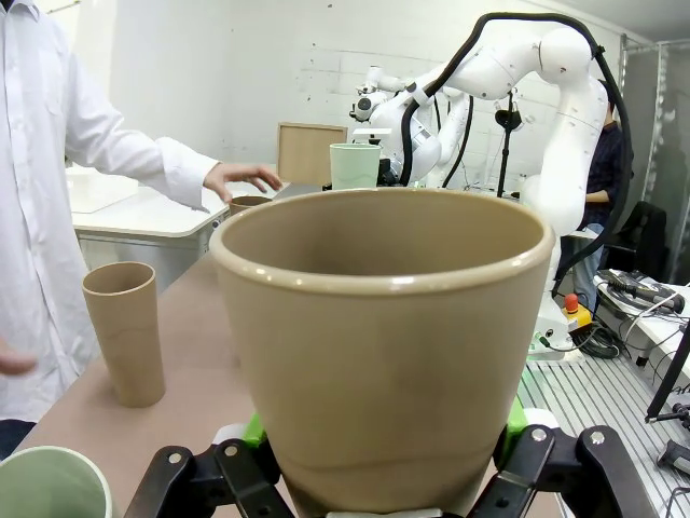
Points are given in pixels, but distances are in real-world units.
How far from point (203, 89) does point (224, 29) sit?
70.1cm

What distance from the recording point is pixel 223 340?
57.1 centimetres

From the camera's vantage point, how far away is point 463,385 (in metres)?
0.07

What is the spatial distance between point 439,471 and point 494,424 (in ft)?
0.06

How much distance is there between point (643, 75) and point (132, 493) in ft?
14.70

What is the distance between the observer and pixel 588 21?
112.54 inches

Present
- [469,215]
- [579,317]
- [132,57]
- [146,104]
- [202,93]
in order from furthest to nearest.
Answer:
[202,93], [146,104], [132,57], [579,317], [469,215]

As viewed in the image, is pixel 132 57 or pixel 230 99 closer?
pixel 132 57

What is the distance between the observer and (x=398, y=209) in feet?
0.40

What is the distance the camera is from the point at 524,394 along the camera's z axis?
0.70 m

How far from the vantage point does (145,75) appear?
1749 mm

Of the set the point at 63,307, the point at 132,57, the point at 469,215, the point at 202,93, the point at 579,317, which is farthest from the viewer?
the point at 202,93

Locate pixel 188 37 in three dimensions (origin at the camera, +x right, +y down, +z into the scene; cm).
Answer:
(-104.7, -152.1, 214.8)

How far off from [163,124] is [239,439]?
7.962 feet

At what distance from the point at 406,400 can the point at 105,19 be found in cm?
205.2

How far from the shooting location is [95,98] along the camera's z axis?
1.894 feet

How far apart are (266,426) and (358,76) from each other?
3.77 meters

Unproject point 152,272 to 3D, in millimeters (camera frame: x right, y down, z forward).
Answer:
(-214, 7, 398)

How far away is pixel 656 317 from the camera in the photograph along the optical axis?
0.83 meters

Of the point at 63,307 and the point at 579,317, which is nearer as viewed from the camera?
the point at 63,307

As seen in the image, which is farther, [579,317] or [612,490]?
[579,317]

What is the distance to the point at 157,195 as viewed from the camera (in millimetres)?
1462

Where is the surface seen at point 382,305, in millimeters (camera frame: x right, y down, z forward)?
(6, 6, 62)
